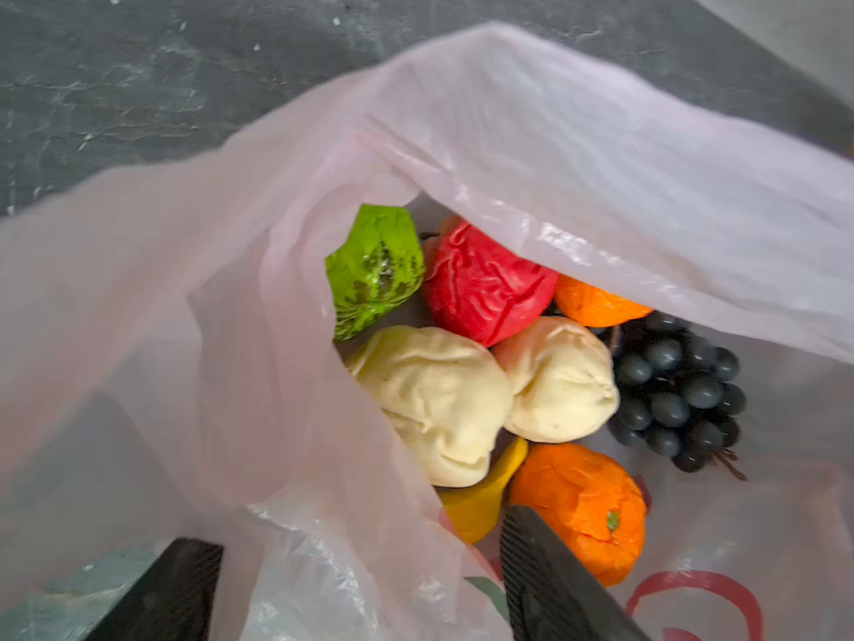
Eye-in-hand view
1. If the orange @ column 579, row 489 were turned to face toward the green ball, which way would it face in the image, right or left?
Left
2. If the green ball were pushed straight away from the orange @ column 579, row 489, which way would it move from the camera's view, left or right?
Left
